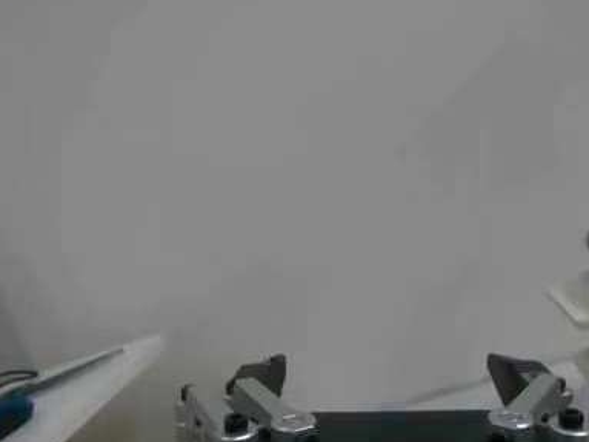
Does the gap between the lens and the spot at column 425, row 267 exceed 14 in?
Yep

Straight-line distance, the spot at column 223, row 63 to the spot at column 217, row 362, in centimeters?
39.9 cm

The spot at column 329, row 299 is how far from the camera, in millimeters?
678 mm

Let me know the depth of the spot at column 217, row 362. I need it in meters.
0.717 m

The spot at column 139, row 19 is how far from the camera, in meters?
0.676 m

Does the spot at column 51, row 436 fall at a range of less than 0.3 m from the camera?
Nope

